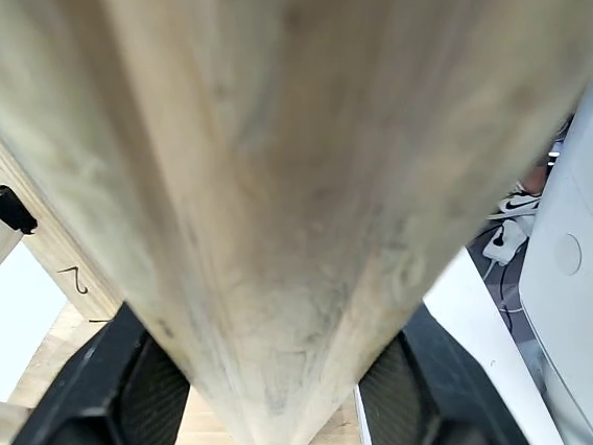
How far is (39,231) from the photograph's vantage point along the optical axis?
195mm

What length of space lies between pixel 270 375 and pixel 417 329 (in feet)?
0.11

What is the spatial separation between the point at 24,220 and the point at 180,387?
0.18 m

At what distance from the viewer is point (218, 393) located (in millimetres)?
75

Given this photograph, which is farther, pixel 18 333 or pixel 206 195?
pixel 18 333

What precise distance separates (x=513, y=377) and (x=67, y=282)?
0.32 meters

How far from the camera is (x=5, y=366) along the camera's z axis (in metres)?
0.24

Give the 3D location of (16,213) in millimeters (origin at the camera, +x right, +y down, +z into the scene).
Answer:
(-164, -5, 180)

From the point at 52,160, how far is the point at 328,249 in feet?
0.12

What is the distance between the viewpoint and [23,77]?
0.03 metres

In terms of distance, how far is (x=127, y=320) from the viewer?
0.06 meters

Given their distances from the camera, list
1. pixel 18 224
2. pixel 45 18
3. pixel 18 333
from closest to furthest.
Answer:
pixel 45 18 < pixel 18 224 < pixel 18 333

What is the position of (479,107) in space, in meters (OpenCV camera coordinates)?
(0.020, -0.012, 0.036)

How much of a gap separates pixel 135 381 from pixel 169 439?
22 mm

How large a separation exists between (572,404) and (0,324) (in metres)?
0.44

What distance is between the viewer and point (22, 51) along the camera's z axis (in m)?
0.03

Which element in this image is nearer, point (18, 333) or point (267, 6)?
point (267, 6)

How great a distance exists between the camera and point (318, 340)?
0.203ft

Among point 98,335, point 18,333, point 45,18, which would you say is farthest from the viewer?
point 18,333

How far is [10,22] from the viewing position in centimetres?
2.8

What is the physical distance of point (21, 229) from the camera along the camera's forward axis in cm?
18.4

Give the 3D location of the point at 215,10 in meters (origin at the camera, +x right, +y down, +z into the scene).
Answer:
(-0.007, -0.018, 0.028)

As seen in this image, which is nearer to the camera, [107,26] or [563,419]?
[107,26]
